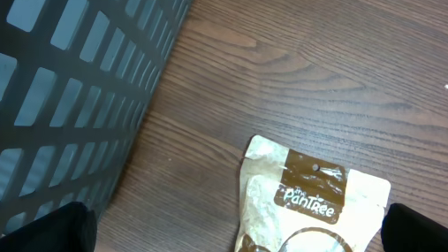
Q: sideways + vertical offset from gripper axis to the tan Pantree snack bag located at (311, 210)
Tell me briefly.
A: Go 8.6 cm to the right and 14.5 cm down.
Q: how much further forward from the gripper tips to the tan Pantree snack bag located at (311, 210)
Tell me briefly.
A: 15.5 cm.
